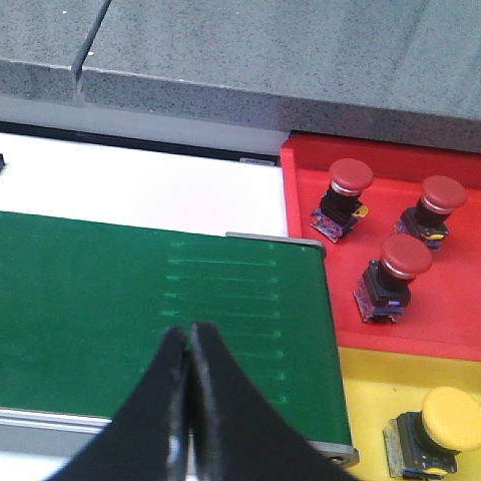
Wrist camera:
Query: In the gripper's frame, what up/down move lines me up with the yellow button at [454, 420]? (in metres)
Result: Move 0.135 m down.
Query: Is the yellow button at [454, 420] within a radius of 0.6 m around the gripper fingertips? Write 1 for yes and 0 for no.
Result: 1
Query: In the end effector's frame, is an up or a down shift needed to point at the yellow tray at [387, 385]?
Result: It's down in the gripper's frame.
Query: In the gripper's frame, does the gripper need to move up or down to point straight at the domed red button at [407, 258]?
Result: Move the gripper down.
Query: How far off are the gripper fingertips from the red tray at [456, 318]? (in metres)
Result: approx 0.391 m
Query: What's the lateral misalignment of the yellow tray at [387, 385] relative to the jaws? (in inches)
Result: Approximately 5.9 in to the right.
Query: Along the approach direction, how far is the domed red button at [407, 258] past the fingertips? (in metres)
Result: 0.242 m ahead.
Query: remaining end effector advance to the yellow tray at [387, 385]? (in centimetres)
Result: It's 21.9 cm.
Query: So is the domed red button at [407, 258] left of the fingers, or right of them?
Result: The domed red button at [407, 258]? right.
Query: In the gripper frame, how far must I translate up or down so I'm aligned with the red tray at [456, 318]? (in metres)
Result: The gripper should go 0.151 m down.
